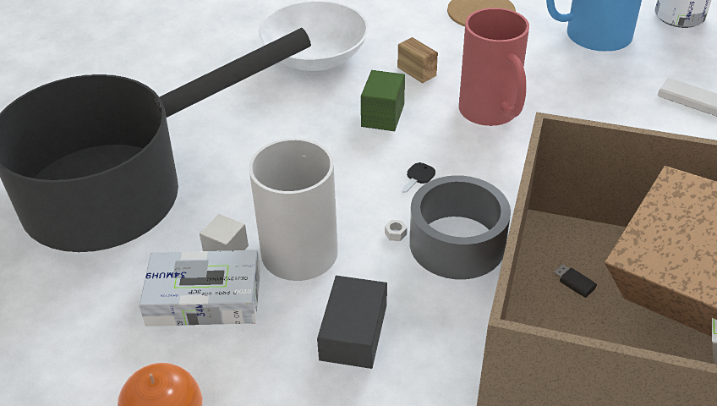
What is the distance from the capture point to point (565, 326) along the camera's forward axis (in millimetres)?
750

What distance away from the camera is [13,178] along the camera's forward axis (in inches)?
30.55

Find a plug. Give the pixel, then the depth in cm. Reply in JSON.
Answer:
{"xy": [575, 281], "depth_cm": 77.7}

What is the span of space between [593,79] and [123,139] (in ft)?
1.85

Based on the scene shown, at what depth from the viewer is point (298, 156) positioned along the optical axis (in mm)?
787

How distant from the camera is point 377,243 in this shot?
83.3 cm

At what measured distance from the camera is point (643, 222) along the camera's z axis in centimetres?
68.5

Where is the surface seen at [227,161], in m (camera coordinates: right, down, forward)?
(-0.145, -0.046, 0.928)

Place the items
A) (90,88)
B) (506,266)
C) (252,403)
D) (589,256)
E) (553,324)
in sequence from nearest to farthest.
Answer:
(506,266), (252,403), (553,324), (589,256), (90,88)

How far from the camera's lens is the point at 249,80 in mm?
1038

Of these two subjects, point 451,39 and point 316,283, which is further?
point 451,39

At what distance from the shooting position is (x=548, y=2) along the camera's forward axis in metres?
1.06

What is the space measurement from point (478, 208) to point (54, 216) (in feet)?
1.34

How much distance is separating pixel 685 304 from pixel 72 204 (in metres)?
0.54

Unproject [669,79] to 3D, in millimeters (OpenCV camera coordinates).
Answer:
(370, -148, 1004)

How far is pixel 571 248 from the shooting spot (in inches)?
32.24

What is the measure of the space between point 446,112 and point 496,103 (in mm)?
67

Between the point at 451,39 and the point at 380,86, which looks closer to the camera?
the point at 380,86
